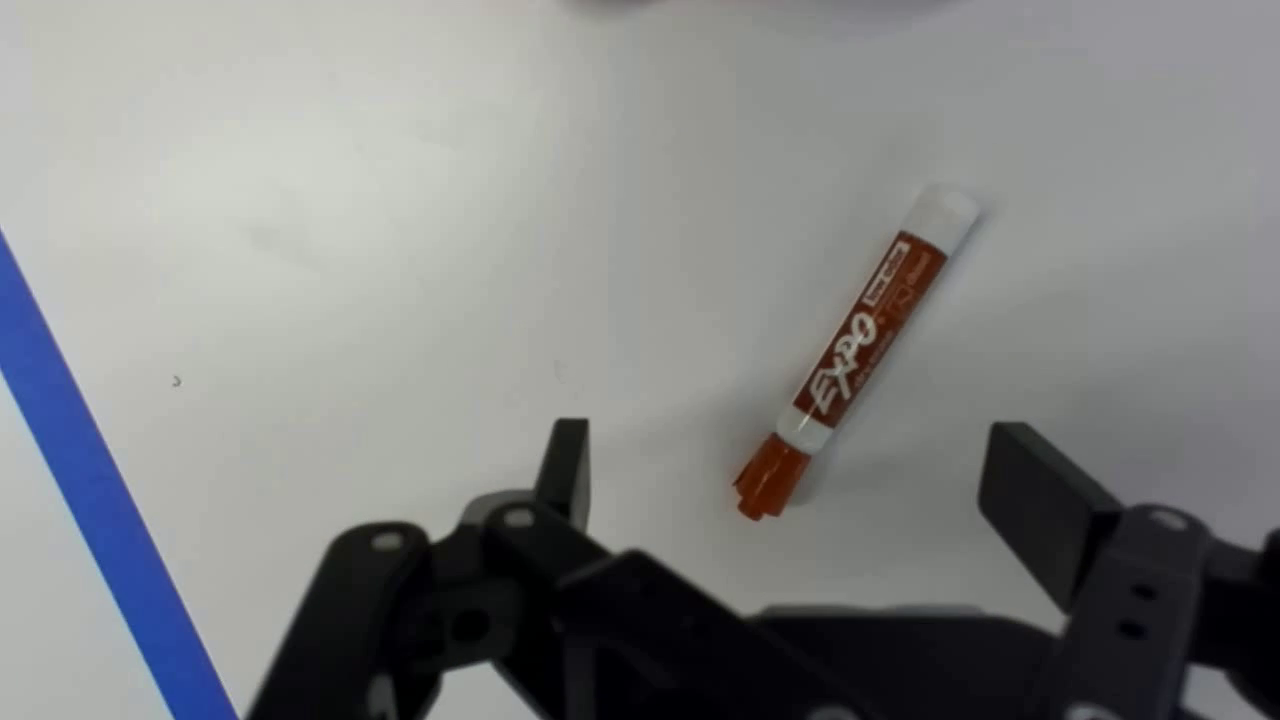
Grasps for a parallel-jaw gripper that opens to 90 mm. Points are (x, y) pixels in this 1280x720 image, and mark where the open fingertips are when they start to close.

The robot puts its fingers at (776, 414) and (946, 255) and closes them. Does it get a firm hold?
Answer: No

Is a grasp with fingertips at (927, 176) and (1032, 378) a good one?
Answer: No

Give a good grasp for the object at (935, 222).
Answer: [[796, 326], [894, 386]]

